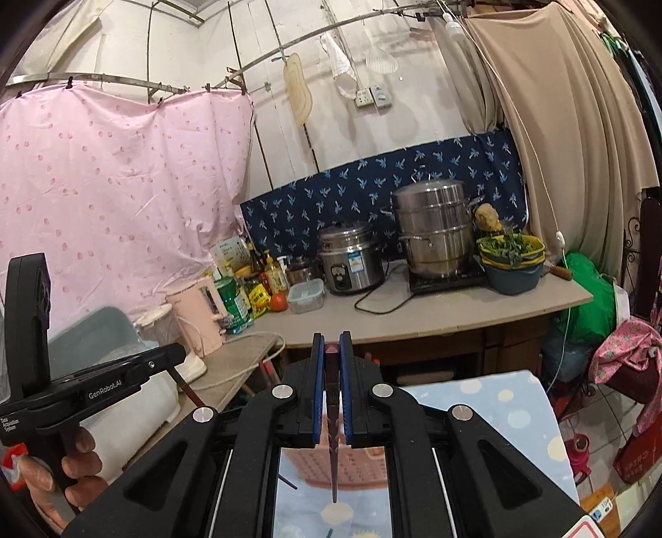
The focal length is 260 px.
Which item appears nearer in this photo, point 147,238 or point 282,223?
point 147,238

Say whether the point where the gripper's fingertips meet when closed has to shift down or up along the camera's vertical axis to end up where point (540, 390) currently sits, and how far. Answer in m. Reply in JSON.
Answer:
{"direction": "down", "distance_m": 0.193}

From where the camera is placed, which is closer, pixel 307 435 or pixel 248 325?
pixel 307 435

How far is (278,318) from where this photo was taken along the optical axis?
3.305 ft

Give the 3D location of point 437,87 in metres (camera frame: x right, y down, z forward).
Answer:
(0.532, -0.964, 0.952)

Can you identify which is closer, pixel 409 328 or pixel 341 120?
pixel 409 328

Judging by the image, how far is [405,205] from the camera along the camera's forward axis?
31.70 inches

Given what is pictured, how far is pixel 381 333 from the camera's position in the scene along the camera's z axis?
2.361ft

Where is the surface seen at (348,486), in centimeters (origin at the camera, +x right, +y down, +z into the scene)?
(2.7, 34.4, 32.1)

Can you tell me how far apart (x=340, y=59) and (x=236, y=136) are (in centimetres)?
68.0

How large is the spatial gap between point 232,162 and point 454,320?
1249 millimetres

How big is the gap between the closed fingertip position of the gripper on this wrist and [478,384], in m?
0.49

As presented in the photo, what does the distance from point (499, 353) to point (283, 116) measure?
1.52m

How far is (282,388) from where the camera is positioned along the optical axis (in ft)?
0.26

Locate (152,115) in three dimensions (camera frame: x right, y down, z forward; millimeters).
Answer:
(-806, -727, 755)

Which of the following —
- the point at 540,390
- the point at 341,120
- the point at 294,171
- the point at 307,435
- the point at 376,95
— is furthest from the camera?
the point at 294,171

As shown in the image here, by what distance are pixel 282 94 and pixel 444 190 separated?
41.75 inches

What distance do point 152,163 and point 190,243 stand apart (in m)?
0.41

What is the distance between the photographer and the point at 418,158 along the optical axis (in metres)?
1.01

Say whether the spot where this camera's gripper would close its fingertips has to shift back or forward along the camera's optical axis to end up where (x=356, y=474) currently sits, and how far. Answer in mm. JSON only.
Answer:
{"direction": "forward", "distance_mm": 175}

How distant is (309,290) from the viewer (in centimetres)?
101.6

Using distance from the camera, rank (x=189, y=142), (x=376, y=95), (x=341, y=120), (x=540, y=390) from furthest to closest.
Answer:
(x=341, y=120)
(x=376, y=95)
(x=189, y=142)
(x=540, y=390)

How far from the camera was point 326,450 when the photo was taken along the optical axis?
0.927 feet

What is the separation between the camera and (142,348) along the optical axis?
1.691 ft

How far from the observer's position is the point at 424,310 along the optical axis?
768mm

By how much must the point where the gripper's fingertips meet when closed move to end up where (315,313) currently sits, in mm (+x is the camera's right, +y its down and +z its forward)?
(-67, 95, 841)

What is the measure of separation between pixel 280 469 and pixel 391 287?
772 millimetres
